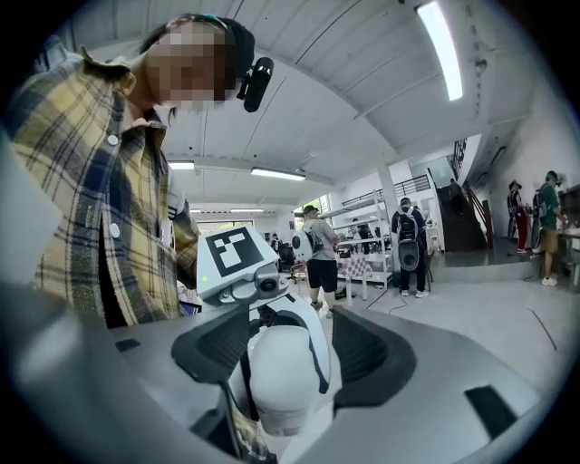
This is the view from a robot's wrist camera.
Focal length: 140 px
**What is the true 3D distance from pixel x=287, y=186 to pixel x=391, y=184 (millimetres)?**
My estimate is 2650 millimetres.

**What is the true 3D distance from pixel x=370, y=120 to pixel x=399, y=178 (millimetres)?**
My estimate is 6066 millimetres.

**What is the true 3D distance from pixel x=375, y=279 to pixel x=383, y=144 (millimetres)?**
My estimate is 2697 millimetres.

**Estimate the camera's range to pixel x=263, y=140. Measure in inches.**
The camera is 75.0 inches from pixel x=263, y=140.

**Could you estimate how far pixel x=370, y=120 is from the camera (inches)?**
Close to 60.6 inches.

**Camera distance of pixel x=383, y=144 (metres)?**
Estimated at 2.028 metres.

